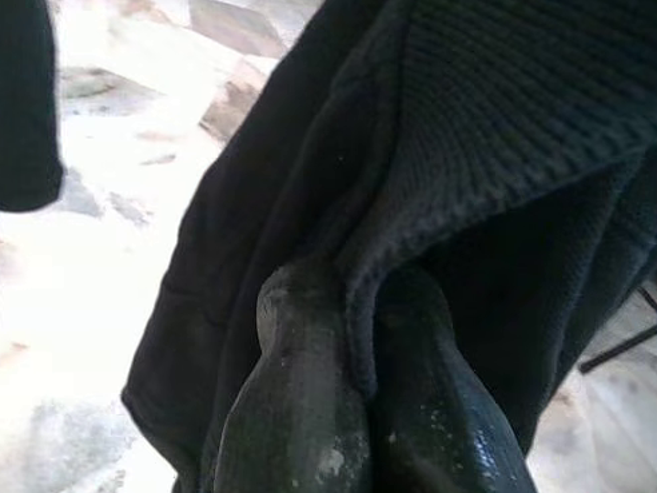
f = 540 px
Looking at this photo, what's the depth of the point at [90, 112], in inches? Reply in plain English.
In this image, the depth of the point at [90, 112] is roughly 41.0 in.
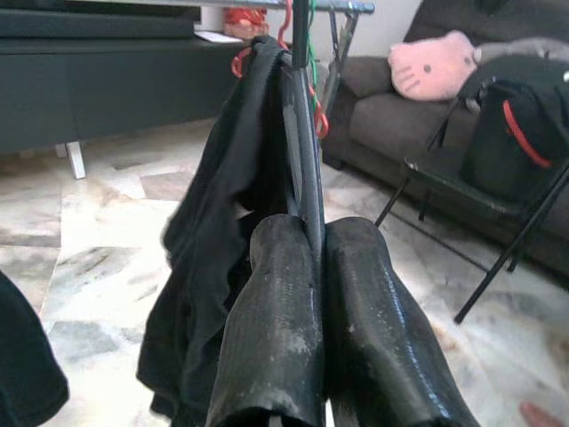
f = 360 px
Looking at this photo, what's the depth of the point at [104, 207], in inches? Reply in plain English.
In this image, the depth of the point at [104, 207] is roughly 53.9 in.
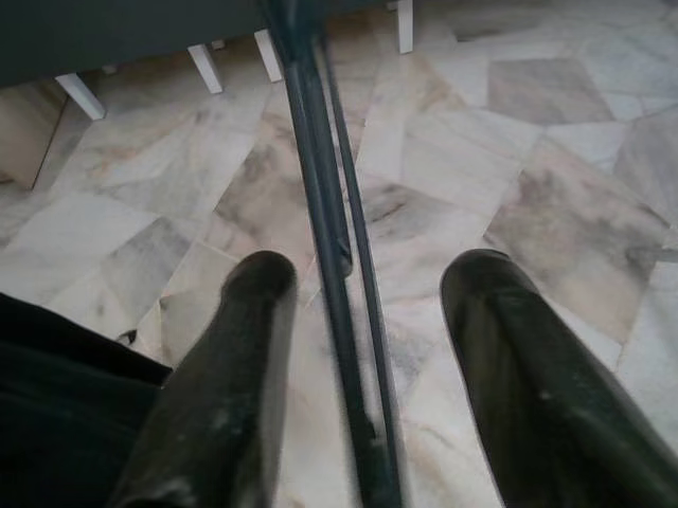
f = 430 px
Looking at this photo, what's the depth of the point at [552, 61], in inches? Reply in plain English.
In this image, the depth of the point at [552, 61] is roughly 43.1 in.
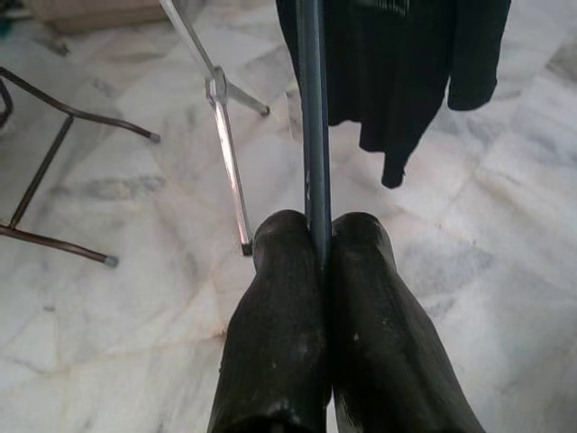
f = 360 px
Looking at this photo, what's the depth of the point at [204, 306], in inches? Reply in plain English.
In this image, the depth of the point at [204, 306] is roughly 32.5 in.
